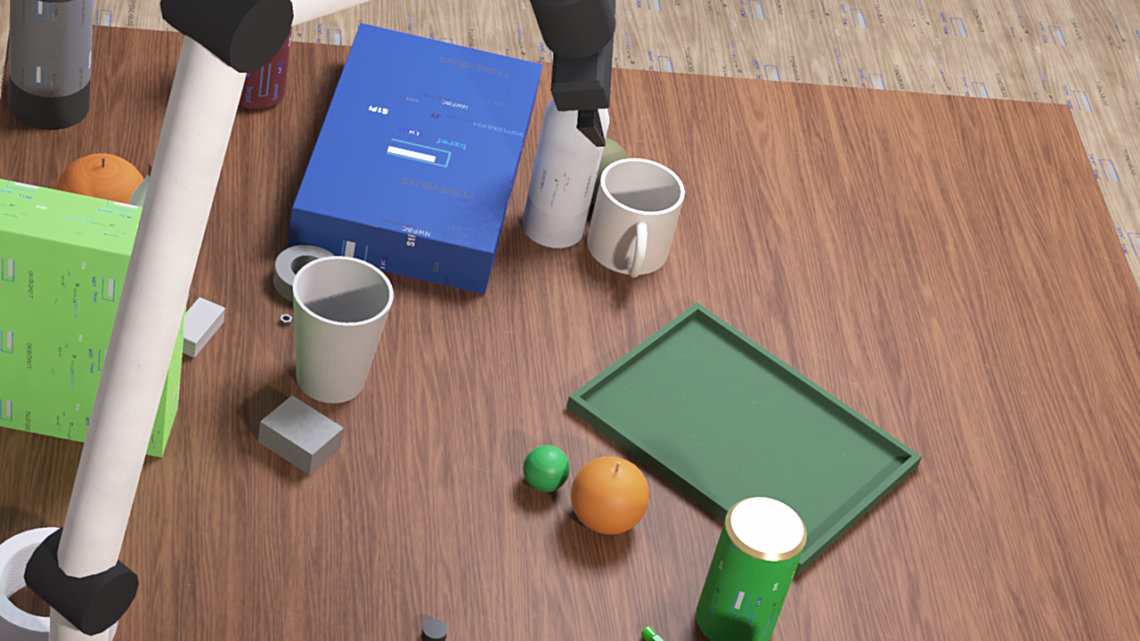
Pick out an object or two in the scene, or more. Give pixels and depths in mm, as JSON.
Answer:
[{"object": "tray", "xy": [743, 428], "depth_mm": 2128}, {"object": "mug", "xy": [635, 216], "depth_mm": 2208}]

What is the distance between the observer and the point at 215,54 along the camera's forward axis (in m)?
1.401

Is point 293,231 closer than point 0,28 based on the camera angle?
Yes

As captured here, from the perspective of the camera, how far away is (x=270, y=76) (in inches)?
90.88

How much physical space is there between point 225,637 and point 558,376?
1.404ft

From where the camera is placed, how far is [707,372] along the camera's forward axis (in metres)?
2.173

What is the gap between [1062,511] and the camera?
2126 mm

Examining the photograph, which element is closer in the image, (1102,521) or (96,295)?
(96,295)

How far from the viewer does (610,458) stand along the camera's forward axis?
1.997 m

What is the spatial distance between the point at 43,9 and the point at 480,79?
0.434m

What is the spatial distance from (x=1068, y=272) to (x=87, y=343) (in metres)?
1.000

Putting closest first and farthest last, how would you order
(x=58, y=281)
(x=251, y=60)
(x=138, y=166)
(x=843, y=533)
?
(x=251, y=60) < (x=58, y=281) < (x=843, y=533) < (x=138, y=166)

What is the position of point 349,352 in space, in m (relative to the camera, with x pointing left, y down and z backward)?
(0.187, 0.027, -2.017)

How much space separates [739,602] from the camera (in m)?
1.900

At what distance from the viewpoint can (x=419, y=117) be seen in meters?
2.291

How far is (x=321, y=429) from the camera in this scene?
2009 mm

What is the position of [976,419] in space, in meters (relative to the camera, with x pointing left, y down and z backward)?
(-0.375, 0.092, -2.194)

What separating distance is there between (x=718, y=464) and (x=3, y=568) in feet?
2.066
